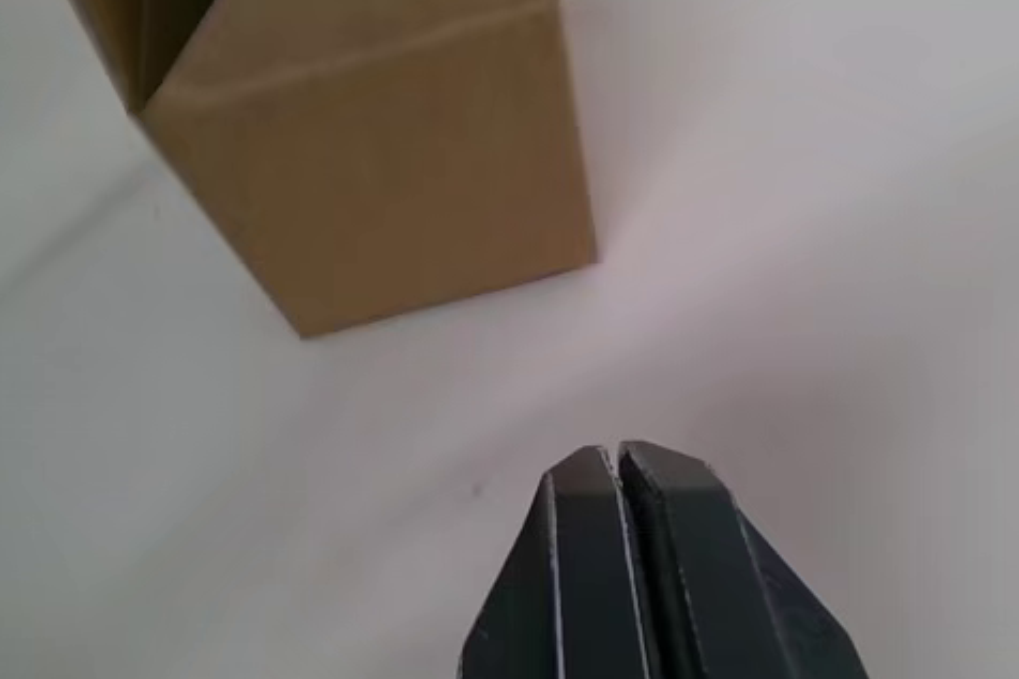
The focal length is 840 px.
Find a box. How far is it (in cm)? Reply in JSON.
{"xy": [352, 86], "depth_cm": 13.4}
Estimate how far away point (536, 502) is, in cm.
7.7
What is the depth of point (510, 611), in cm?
6.7
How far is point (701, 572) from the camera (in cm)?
6.7
